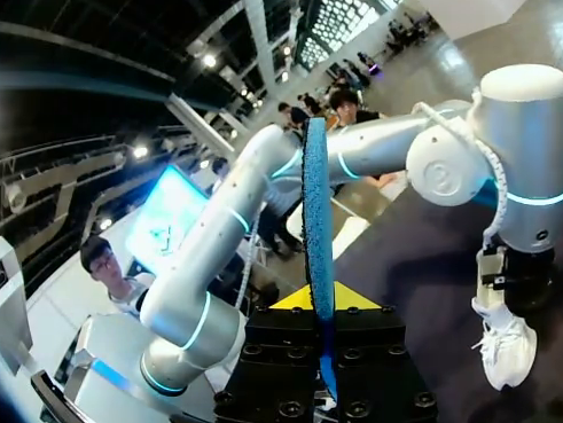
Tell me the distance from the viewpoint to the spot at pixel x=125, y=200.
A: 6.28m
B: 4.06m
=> A
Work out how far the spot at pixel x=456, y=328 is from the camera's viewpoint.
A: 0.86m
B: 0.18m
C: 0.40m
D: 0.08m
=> C
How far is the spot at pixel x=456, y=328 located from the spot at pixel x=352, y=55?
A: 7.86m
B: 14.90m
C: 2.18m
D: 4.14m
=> A
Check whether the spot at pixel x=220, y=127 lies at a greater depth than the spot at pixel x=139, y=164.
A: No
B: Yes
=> B
